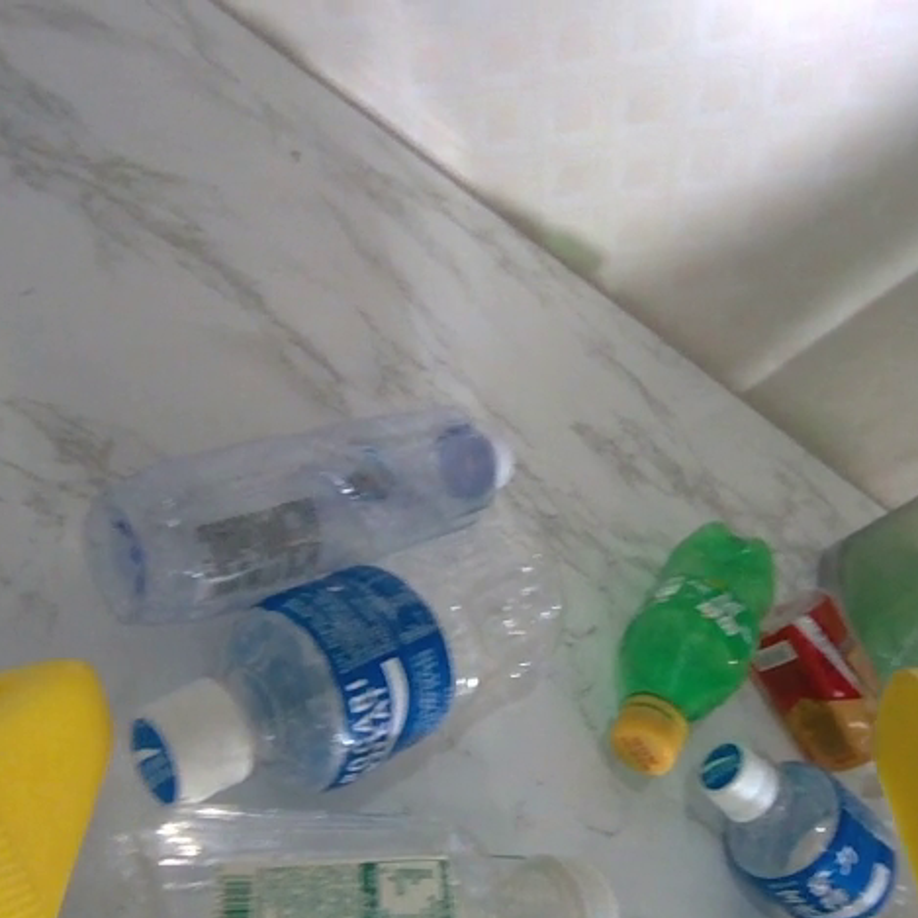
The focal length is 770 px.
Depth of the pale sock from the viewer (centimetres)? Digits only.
not in this picture

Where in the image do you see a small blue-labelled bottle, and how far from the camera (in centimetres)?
(x=799, y=832), 34.2 cm

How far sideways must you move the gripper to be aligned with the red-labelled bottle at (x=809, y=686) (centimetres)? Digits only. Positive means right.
18.1

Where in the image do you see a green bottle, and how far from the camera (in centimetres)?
(x=699, y=635), 36.2 cm

